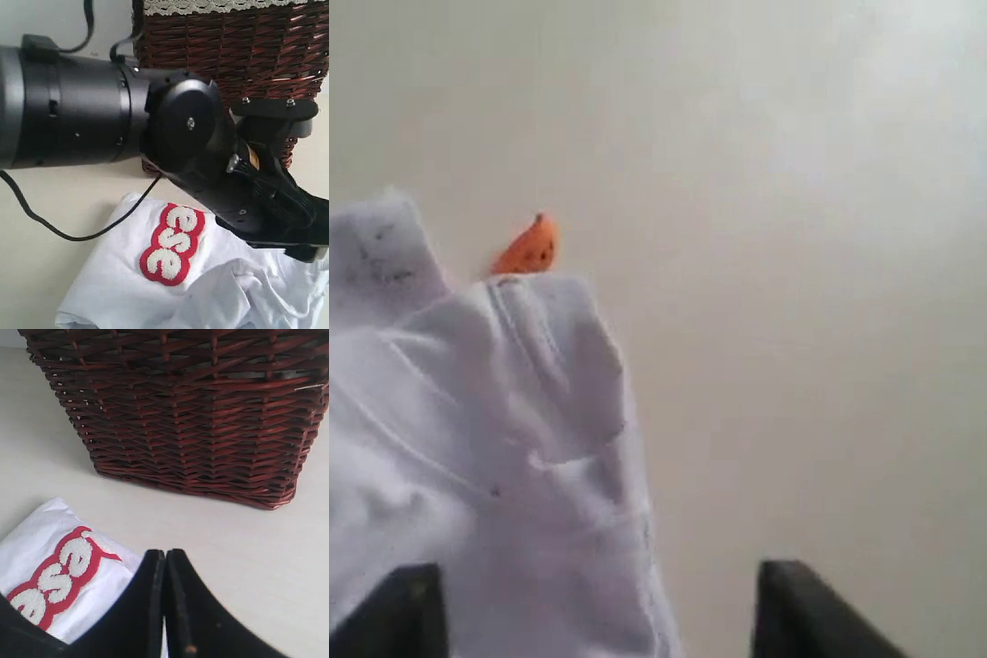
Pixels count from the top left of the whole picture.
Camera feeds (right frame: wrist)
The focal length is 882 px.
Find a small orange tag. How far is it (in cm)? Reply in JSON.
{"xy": [527, 245], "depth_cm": 29.2}
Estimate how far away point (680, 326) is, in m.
0.31
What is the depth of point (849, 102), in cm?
35.6
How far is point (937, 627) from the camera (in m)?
0.32
